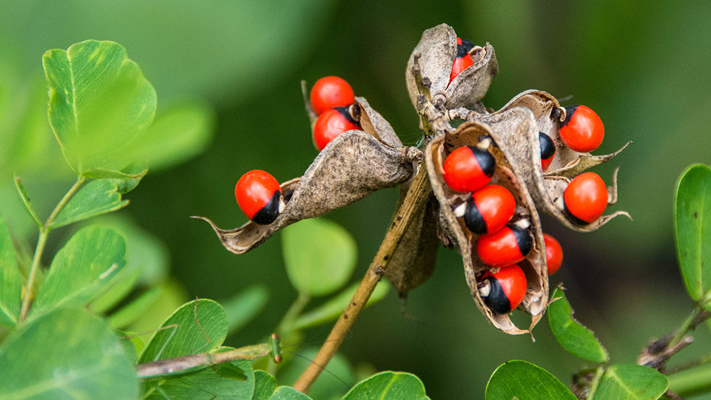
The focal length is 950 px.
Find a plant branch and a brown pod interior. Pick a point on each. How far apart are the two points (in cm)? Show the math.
Plant branch: pixel (370, 278), depth ≈ 13.0 cm
Brown pod interior: pixel (469, 237), depth ≈ 12.9 cm
Gap in the image plane ≈ 1.5 cm
Depth gap = 13.0 - 12.9 = 0.1 cm
Distance = √(gap in the image plane² + depth gap²) = √(1.5² + 0.1²) = 1.5 cm
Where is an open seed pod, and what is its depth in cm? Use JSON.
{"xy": [332, 182], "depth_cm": 13.1}
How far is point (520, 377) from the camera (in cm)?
13.3
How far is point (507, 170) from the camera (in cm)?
12.8
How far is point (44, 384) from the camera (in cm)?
9.7
